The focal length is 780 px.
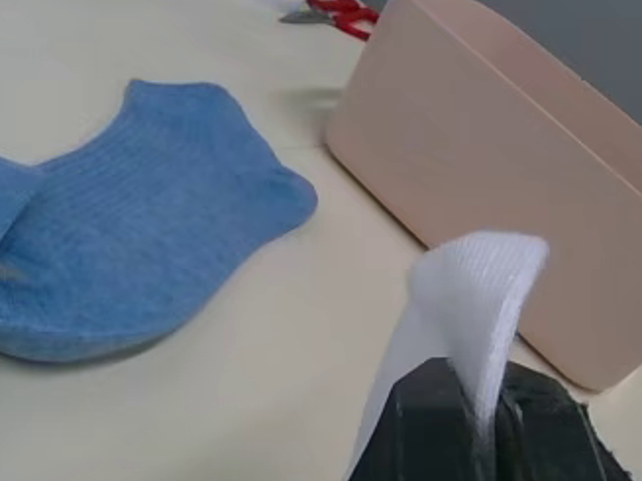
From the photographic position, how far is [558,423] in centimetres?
7.0

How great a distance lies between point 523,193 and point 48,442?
0.246 m

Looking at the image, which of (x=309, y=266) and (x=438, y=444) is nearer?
(x=438, y=444)

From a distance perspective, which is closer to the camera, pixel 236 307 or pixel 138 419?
pixel 138 419

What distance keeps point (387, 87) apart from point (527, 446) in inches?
13.92

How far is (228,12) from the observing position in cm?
54.4

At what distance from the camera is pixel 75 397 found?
230 mm

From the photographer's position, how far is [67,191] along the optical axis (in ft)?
0.976

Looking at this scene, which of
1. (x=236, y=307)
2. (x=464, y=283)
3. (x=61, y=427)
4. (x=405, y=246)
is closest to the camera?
(x=464, y=283)

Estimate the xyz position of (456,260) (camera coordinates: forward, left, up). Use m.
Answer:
(0.096, -0.017, -0.003)

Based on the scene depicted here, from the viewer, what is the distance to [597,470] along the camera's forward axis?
0.065 meters

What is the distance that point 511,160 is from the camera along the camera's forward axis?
372 millimetres

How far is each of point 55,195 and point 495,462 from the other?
251mm

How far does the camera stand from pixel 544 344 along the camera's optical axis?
0.381 meters

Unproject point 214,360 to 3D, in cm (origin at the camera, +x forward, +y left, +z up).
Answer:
(27.1, 3.6, -4.2)

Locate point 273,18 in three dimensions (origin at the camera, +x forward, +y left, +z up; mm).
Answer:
(579, 32, 159)

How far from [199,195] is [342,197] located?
103mm

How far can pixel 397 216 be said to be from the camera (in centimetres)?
41.8

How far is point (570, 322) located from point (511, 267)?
301 mm

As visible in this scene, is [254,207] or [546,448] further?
[254,207]

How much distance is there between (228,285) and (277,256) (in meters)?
0.044

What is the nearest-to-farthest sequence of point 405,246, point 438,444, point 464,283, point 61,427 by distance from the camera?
point 438,444
point 464,283
point 61,427
point 405,246

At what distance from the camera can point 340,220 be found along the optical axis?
40.3 centimetres
